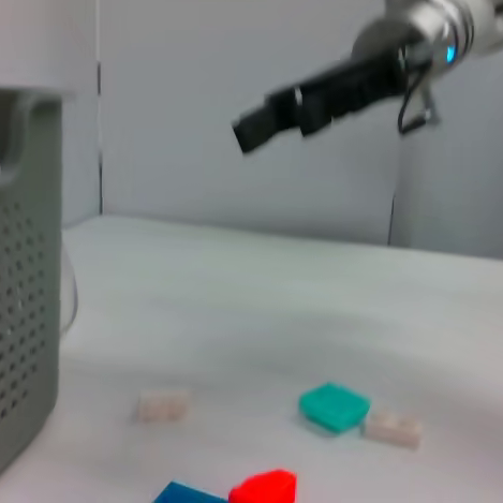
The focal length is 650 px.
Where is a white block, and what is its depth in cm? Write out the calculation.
Pixel: (389, 428)
Opposite edges: (389, 443), (396, 415)
Size in the image = sqrt((396 - 389)^2 + (443 - 415)^2) = 29 px
Real size ≈ 1.8 cm
Depth = focal length * real size / size in the image = 650 * 1.8 / 29 = 40.3 cm
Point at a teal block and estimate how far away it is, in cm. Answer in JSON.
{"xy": [333, 407], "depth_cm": 39.8}
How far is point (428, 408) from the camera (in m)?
0.42
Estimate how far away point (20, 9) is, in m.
0.70
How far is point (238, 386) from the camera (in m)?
0.44
